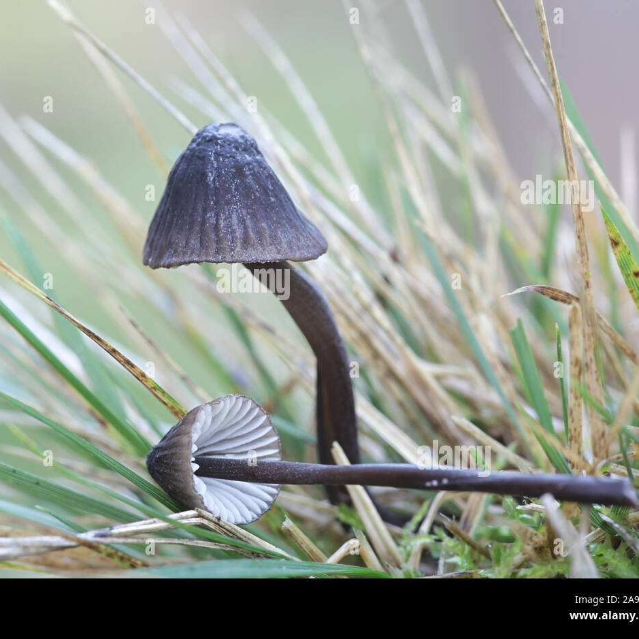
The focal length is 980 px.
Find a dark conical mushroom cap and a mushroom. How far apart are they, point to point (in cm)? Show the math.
Dark conical mushroom cap: pixel (227, 207), depth ≈ 11.1 cm
Mushroom: pixel (256, 468), depth ≈ 11.1 cm
Offset in the image plane ≈ 3.0 cm
Depth offset = 11.1 - 11.1 = 0.0 cm
Straight-line distance = √(offset in the image plane² + depth offset²) = √(3.0² + 0.0²) = 3.0 cm
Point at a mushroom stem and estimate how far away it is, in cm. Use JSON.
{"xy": [424, 478], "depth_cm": 10.2}
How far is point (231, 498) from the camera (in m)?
0.11
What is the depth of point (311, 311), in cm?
12.0
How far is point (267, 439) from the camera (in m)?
0.12
